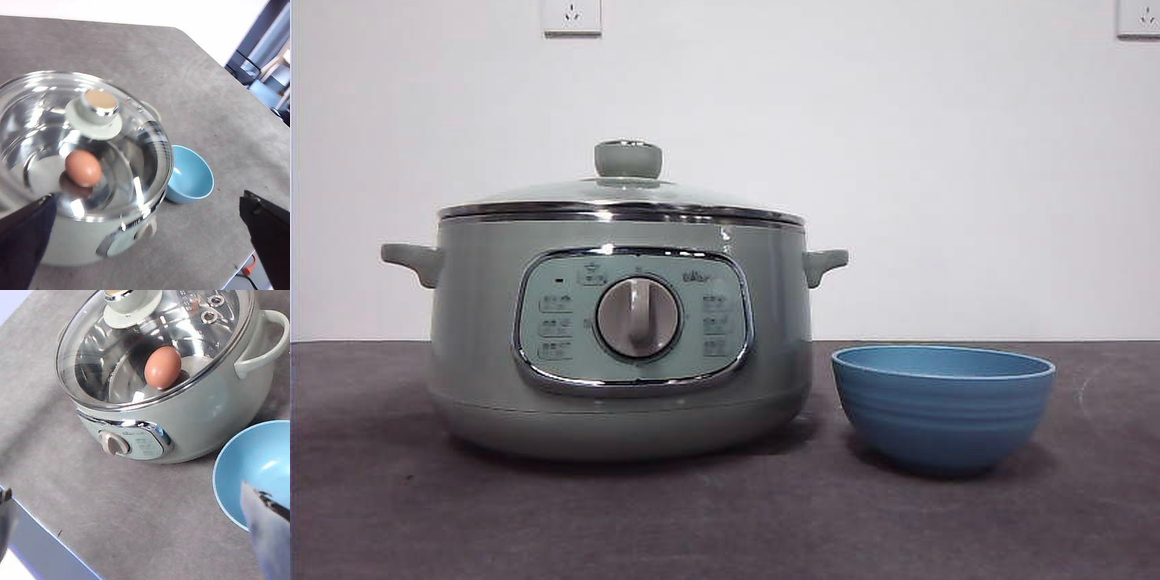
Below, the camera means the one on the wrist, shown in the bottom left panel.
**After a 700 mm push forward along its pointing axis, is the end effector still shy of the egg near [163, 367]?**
No

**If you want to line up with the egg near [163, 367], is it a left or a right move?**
Right

